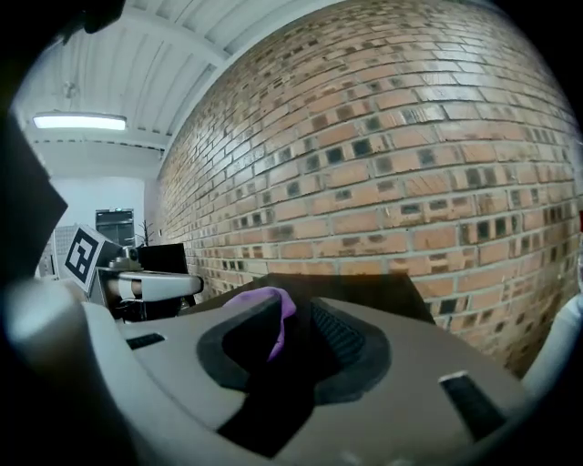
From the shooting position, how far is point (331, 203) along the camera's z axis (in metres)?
0.350

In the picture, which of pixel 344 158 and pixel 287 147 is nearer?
pixel 344 158

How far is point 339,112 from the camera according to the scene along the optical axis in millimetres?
310

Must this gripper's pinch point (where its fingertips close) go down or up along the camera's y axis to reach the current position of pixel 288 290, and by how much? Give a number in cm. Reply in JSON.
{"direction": "down", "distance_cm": 9.1}

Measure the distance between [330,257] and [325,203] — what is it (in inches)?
5.76

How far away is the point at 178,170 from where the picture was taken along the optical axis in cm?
102.0

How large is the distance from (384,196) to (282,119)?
41.6 cm

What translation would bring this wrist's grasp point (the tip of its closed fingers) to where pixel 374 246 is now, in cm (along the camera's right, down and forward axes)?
(20.5, -1.0, 19.4)

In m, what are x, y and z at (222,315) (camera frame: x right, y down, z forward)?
(-0.038, 0.047, 0.062)

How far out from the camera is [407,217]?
0.257 metres

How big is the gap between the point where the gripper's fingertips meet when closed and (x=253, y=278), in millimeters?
474

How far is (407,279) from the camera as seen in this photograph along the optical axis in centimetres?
22.6

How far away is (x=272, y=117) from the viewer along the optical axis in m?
0.427

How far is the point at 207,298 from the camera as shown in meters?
0.825

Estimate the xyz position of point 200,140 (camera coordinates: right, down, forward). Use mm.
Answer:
(-636, -611, 747)

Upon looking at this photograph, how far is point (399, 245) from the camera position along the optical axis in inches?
10.64

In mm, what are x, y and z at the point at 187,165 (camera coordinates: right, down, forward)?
(-844, -508, 879)

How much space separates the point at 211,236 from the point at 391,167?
32.03 inches

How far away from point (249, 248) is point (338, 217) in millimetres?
362

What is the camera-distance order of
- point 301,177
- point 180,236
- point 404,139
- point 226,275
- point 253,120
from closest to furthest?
1. point 404,139
2. point 301,177
3. point 253,120
4. point 226,275
5. point 180,236

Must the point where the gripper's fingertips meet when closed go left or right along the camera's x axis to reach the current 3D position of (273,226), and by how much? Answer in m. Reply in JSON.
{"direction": "left", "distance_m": 0.057}

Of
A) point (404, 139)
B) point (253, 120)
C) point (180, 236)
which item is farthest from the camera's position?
point (180, 236)

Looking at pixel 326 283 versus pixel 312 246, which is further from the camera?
pixel 312 246

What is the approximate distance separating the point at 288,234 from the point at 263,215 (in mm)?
119

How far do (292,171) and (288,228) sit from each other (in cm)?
17.8

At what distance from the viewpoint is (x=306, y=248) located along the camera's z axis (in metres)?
0.397

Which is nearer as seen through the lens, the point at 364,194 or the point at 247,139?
the point at 364,194
